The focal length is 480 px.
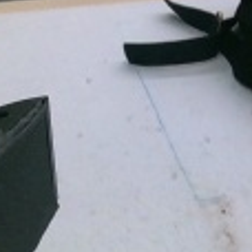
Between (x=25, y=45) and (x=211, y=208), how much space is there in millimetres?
211

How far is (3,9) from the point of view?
0.468 meters

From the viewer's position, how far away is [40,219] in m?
0.098

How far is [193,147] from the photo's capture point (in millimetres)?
250

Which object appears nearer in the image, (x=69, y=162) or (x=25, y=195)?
(x=25, y=195)

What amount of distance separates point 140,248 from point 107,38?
0.675ft

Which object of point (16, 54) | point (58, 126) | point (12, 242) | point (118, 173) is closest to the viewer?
point (12, 242)

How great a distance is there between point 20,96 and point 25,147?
0.220m

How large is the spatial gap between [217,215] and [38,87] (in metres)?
0.153

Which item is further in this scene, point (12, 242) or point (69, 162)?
point (69, 162)

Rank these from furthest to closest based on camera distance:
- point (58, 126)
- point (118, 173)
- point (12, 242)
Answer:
point (58, 126), point (118, 173), point (12, 242)

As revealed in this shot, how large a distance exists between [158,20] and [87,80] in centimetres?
10.6

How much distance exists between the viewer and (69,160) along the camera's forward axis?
24.9 cm

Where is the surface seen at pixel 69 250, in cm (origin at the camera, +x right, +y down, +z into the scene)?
(-2.2, 5.0, 20.1)

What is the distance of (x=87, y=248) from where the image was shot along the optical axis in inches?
7.90

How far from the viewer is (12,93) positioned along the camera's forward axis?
307mm

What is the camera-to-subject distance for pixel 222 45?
0.326m

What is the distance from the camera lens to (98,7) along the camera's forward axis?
419mm

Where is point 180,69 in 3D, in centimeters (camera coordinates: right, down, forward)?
(3.7, -3.8, 31.9)

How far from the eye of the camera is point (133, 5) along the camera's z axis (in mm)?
419

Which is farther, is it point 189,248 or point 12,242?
point 189,248

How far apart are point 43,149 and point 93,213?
0.403ft

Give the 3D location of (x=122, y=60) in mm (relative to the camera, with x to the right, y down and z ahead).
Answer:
(-1, -45, 336)
